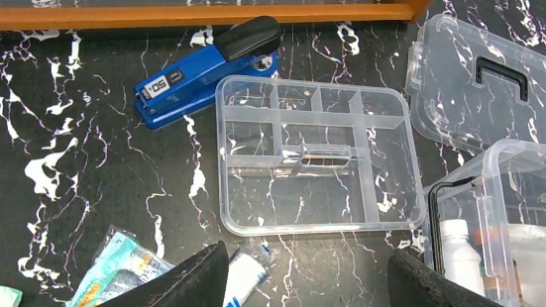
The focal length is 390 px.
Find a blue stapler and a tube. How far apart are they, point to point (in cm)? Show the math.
Blue stapler: at (202, 67), depth ≈ 34.2 cm
Tube: at (238, 280), depth ≈ 31.9 cm
Difference in the image plane ≈ 18.7 cm
Depth difference = 34.2 - 31.9 = 2.3 cm
Straight-line distance = √(difference in the image plane² + depth difference²) = √(18.7² + 2.3²) = 18.8 cm
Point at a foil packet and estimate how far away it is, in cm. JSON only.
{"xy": [114, 270], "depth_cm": 30.5}
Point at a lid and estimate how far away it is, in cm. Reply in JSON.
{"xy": [490, 82], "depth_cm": 50.5}
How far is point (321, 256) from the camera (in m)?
0.38
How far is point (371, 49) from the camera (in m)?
0.46
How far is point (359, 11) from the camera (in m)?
0.45
